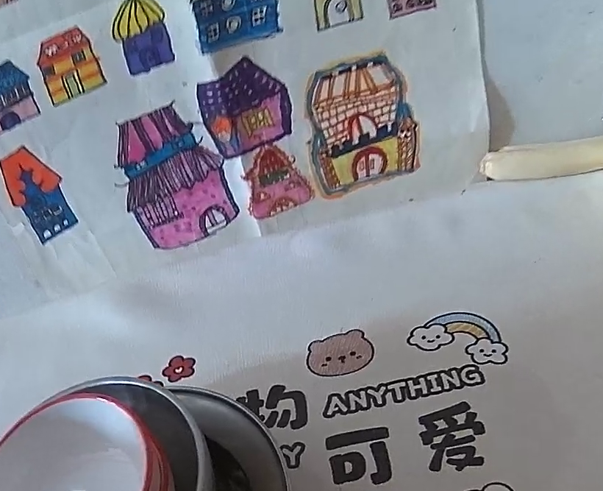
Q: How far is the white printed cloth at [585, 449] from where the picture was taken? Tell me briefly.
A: 228 mm, roughly.
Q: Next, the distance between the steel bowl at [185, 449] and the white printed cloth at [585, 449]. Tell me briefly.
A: The distance is about 190 mm.
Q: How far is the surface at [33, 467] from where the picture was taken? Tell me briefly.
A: I'd estimate 205 mm.
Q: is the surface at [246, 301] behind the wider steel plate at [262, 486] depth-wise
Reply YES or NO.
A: YES.
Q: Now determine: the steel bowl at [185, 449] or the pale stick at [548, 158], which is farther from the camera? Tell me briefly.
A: Farther: the pale stick
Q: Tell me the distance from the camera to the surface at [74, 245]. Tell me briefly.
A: Looks like 406 mm.
